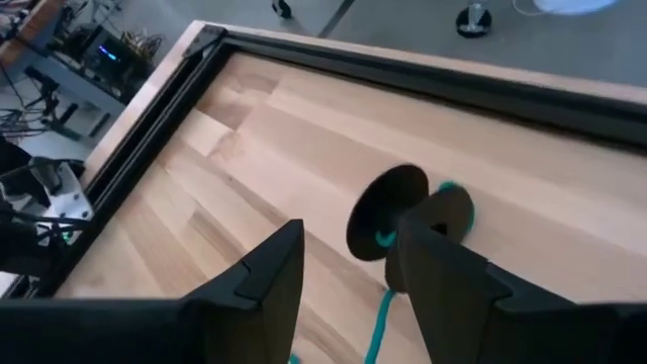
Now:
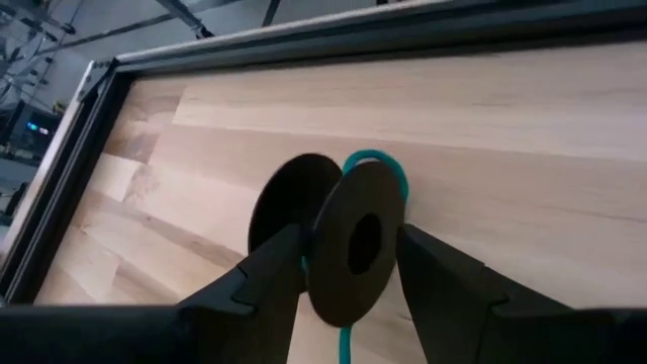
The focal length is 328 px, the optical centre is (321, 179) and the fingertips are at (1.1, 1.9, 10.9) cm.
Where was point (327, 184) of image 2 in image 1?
[416, 194]
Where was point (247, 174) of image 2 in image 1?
[329, 170]
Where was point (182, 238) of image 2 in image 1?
[258, 204]
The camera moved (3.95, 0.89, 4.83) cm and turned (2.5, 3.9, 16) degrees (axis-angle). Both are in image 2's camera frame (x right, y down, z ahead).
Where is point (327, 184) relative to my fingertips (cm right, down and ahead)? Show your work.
Match in image 1: (416, 194)
Lens distortion: small
Without the rotation = (416, 194) rotated by (-2.5, -3.9, -16) degrees = (395, 185)
Disparity in x = 395 - 327 = 68 px
Pixels from centre = 395 - 321 = 74 px
Depth = (focal length * move right - pixels from centre * move ahead) / disparity = (328 * 3.95 - 74 * 4.83) / 68 = (1295.6 - 357.42) / 68 = 938.18 / 68 = 13.8 cm
Right of the camera = (x - centre x) * depth / focal length = (327 - 321) * 13.8 / 328 = 0.3 cm
Down from the camera = (y - centre y) * depth / focal length = (184 - 179) * 13.8 / 328 = 0.2 cm
From the fingertips = (right, down, depth) - fingertips = (0.3, 0.2, 13.8) - (1.1, 1.9, 10.9) = (-0.8, -1.7, 2.9) cm
Between the fingers? no
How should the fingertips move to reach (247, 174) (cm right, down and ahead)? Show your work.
Match in image 1: (329, 170)
Lens distortion: small
Without the rotation = (329, 170) rotated by (-2.5, -3.9, -16) degrees = (306, 185)
Disparity in x = 306 - 247 = 59 px
Pixels from centre = 306 - 321 = -15 px
Depth = (focal length * move right - pixels from centre * move ahead) / disparity = (328 * 3.95 - (-15) * 4.83) / 59 = (1295.6 - (-72.45)) / 59 = 1368.05 / 59 = 23.2 cm
Right of the camera = (x - centre x) * depth / focal length = (247 - 321) * 23.2 / 328 = -5.2 cm
Down from the camera = (y - centre y) * depth / focal length = (174 - 179) * 23.2 / 328 = -0.4 cm
From the fingertips = (right, down, depth) - fingertips = (-5.2, -0.4, 23.2) - (1.1, 1.9, 10.9) = (-6.3, -2.3, 12.3) cm
Between the fingers? no
